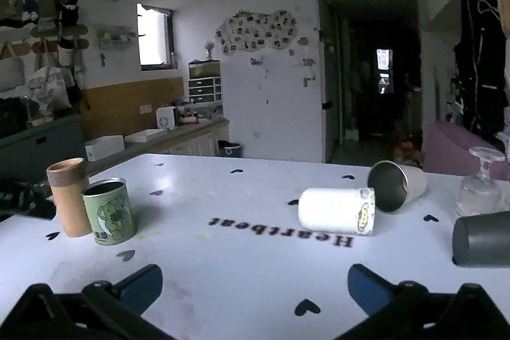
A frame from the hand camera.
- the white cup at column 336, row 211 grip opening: 0.058 m.
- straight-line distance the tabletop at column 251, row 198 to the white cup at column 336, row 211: 0.192 m.
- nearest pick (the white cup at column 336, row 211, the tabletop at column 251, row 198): The white cup.
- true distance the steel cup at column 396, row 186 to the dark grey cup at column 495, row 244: 0.180 m.
